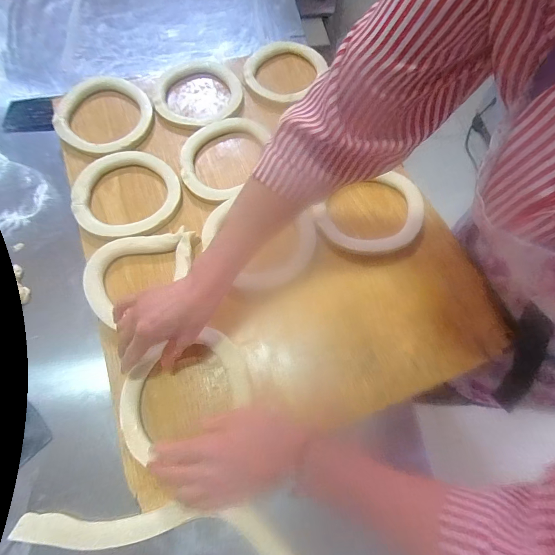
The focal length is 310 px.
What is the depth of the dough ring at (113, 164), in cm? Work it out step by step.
Edge pixels: (70, 194), (181, 194)
Actual size ~ 18.1 cm
Size in pixels = 181 - 70 = 111 px
Distance = focal length * actual size / size in pixels = 310 * 18.1 / 111 = 50.5 cm
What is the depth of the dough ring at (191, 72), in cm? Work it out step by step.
Edge pixels: (153, 94), (243, 94)
Actual size ~ 17.3 cm
Size in pixels = 243 - 153 = 90 px
Distance = focal length * actual size / size in pixels = 310 * 17.3 / 90 = 59.6 cm
